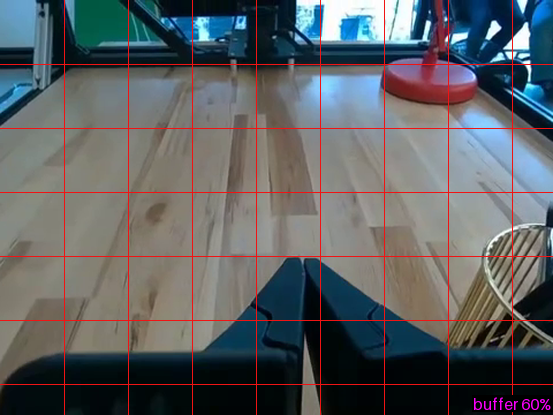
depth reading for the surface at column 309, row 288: 0.087 m
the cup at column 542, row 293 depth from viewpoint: 0.170 m
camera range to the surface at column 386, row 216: 0.356 m
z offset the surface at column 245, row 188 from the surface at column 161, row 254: 0.076 m
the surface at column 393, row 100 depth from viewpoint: 0.579 m
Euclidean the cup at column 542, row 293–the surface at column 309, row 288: 0.142 m
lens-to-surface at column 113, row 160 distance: 0.428 m
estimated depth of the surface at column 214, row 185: 0.393 m
